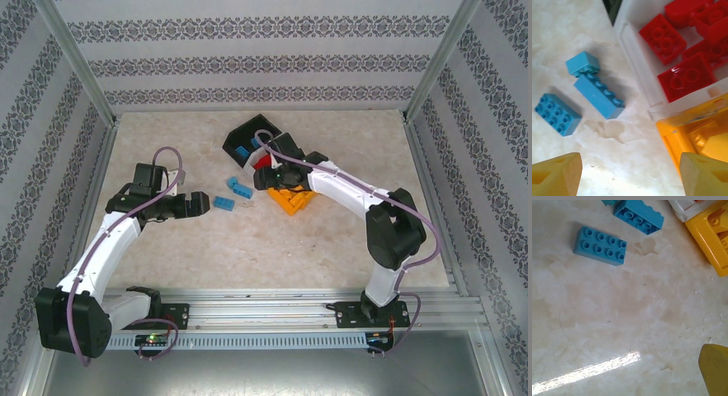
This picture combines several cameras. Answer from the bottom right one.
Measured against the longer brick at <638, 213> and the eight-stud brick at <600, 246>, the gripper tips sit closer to the eight-stud brick.
